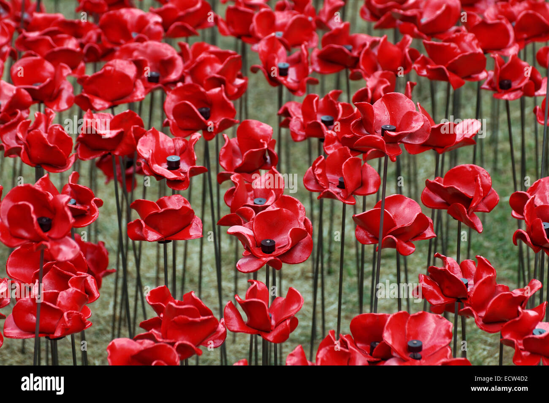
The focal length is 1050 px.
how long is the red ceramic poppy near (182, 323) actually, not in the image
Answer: 115 mm
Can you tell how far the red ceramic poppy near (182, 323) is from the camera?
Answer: 1386 mm
